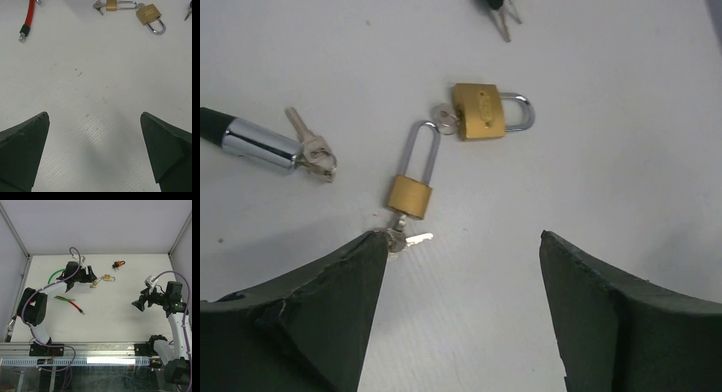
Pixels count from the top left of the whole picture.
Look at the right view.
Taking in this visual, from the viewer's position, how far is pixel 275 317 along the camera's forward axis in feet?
0.209

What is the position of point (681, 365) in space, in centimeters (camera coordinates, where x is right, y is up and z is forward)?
(3.9, -2.9, 5.6)

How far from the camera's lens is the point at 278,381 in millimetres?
70

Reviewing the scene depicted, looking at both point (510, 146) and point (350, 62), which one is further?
point (510, 146)

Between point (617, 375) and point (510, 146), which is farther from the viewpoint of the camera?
point (510, 146)

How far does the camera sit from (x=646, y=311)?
0.201ft

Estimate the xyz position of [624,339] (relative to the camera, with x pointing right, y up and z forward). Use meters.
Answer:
(0.036, -0.031, 0.070)

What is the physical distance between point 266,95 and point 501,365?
0.274 meters

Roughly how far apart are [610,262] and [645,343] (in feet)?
1.025

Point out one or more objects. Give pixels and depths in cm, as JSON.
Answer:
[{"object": "key", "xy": [399, 237], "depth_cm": 23.6}, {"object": "wider padlock", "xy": [479, 112], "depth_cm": 26.8}, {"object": "chrome lock barrel", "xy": [261, 145], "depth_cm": 19.1}, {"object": "long-shackle padlock", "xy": [411, 196], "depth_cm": 23.5}]

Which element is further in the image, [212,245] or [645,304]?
[212,245]

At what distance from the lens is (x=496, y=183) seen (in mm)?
288

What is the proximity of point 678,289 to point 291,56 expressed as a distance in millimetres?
474

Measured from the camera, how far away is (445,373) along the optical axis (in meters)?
0.248

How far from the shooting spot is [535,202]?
0.306 m

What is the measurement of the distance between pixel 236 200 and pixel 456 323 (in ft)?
0.588

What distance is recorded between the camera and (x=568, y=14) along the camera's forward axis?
0.357m

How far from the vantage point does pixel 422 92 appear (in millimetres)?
264
